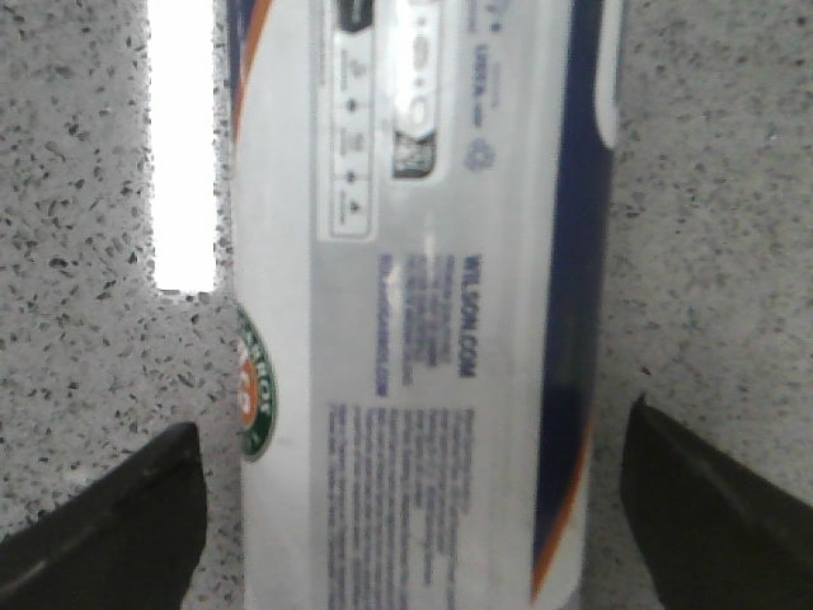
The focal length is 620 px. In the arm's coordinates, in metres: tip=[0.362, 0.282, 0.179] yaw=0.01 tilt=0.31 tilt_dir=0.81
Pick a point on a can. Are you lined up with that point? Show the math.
Can: pixel (424, 140)
Where the gripper would land: (418, 462)
Gap right in the picture: about -0.004 m
Gap up in the picture: about 0.056 m
Picture right, in the arm's axes = (cos(yaw), sin(yaw)) = (cos(0.01), sin(0.01)) = (1.000, 0.010)
Picture up, in the arm's axes = (-sin(yaw), cos(yaw)) = (-0.010, 1.000)
Move = gap right * picture right + gap up * picture up = -0.004 * (1.000, 0.010) + 0.056 * (-0.010, 1.000) = (-0.005, 0.056) m
Goal = tip + move = (0.362, 0.282) + (-0.005, 0.056) = (0.357, 0.338) m
Length of the move = sqrt((-0.005)^2 + 0.056^2) = 0.056 m
Lined up (within 0.02 m)? 0.056 >= 0.02, so no
